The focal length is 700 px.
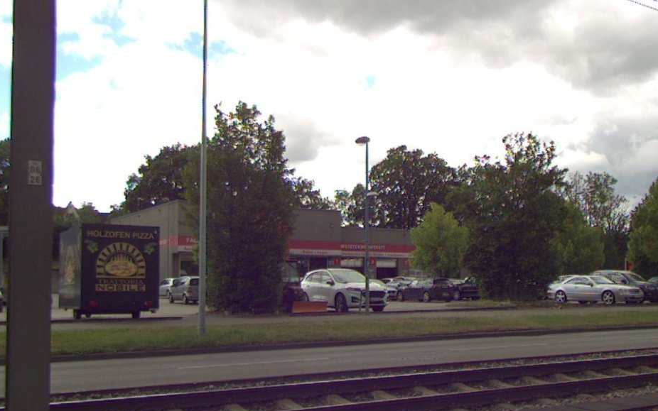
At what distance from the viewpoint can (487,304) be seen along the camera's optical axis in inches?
1091

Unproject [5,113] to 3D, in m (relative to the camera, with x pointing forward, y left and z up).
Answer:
(4.53, 2.08, 0.56)

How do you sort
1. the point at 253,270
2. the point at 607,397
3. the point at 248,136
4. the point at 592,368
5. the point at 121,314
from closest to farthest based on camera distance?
the point at 607,397
the point at 592,368
the point at 121,314
the point at 253,270
the point at 248,136

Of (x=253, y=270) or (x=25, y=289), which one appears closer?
(x=25, y=289)

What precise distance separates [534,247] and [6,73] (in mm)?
29793

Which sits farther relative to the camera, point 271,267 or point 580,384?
point 271,267

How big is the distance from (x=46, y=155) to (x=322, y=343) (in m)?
11.7

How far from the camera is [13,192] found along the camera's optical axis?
444 cm

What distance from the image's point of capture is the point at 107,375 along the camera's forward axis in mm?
9816

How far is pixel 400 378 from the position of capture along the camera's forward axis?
9.01 metres

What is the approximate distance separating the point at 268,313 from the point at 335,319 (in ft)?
9.31

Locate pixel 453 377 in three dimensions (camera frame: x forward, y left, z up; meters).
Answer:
(9.27, -1.67, -2.23)

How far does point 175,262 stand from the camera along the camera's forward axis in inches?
2492

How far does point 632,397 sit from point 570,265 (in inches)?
1934

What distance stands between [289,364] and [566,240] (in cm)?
4556

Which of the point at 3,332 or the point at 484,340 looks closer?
the point at 3,332

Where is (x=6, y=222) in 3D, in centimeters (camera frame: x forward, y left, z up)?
(444, 205, -11)

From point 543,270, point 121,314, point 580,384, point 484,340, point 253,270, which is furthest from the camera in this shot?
point 543,270

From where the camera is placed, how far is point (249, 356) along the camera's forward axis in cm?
1254

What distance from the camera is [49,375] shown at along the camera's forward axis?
32.7 ft

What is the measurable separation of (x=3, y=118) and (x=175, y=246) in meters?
58.5

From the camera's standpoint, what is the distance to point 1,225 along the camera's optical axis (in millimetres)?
4501

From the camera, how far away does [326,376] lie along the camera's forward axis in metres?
8.48
